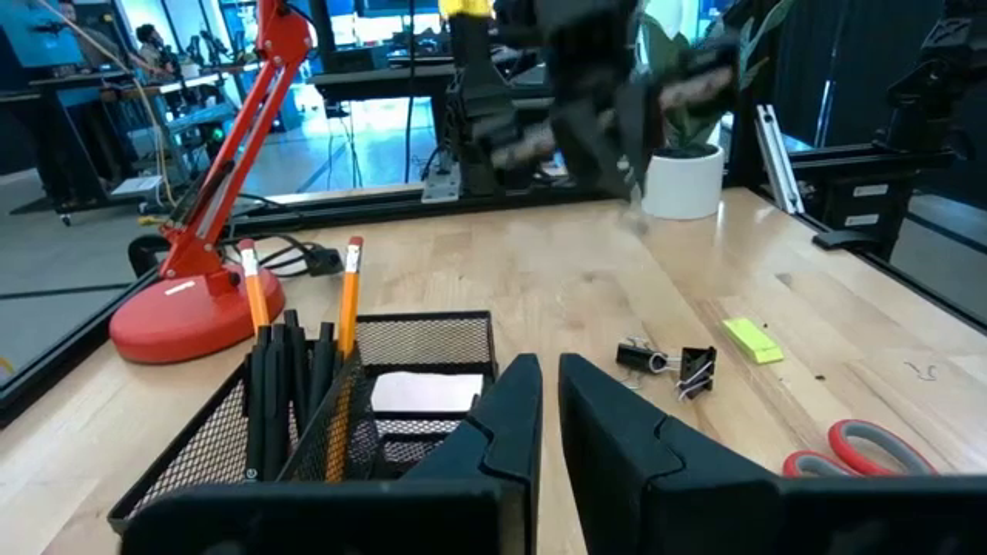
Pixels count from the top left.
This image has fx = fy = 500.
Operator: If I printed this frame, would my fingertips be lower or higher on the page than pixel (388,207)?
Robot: Lower
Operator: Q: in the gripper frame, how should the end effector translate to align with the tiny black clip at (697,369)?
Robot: 11.7 centimetres right and 10.5 centimetres down
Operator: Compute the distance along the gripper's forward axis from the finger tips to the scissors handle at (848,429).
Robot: Roughly 13.9 centimetres
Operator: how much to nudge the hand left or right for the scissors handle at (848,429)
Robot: 18.8 centimetres right
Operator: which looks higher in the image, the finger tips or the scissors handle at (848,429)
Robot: The finger tips
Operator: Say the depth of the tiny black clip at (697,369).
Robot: Roughly 31.8 centimetres
